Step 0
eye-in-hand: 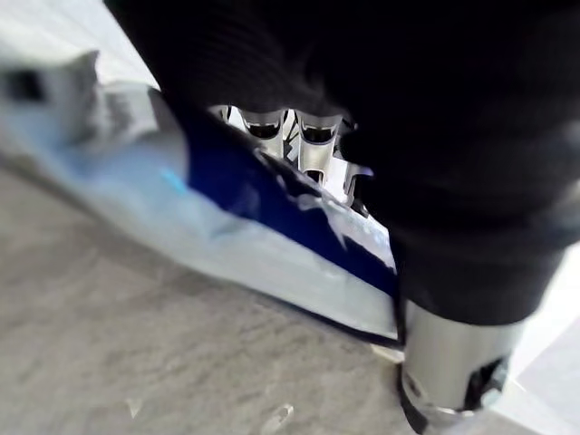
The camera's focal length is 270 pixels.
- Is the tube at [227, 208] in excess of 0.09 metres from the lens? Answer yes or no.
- No
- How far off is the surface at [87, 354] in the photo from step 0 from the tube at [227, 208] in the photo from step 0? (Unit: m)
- 0.046 metres
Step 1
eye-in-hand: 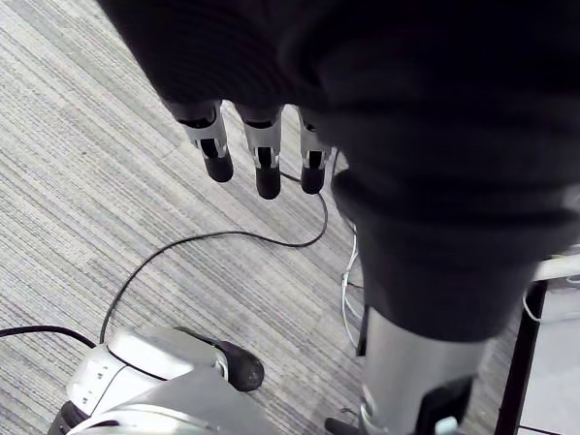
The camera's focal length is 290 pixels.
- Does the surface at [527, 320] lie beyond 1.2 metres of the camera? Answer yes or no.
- No
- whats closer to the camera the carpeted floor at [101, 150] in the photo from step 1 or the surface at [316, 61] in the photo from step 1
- The surface at [316, 61] in the photo from step 1
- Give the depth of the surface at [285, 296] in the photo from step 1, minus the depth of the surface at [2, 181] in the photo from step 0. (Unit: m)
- 0.525 metres
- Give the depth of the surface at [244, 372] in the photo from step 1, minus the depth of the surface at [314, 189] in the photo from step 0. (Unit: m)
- 0.422 metres
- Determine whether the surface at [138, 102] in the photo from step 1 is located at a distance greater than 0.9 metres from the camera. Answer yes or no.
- No
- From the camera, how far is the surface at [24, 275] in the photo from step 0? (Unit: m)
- 0.061 metres
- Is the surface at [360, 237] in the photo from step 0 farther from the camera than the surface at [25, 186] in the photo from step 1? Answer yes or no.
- No
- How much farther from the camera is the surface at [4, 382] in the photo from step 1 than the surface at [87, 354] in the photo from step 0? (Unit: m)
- 0.356 metres
